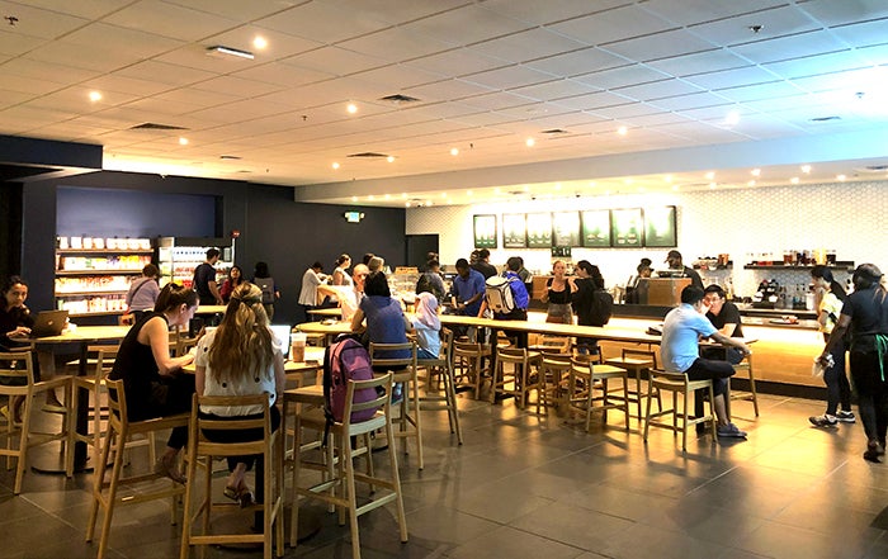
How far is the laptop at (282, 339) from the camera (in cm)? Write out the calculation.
Opposite edges: (286, 324), (286, 358)
Real span ≈ 22.9 cm
Span in pixels = 358 - 324 = 34 px
Focal length ≈ 710 px
Distance = focal length · real span / span in pixels = 710 · 22.9 / 34 = 478.2 cm
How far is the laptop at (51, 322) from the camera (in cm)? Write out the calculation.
Opposite edges: (33, 324), (67, 324)
Real span ≈ 30.1 cm
Span in pixels = 67 - 33 = 34 px
Distance = focal length · real span / span in pixels = 710 · 30.1 / 34 = 628.6 cm
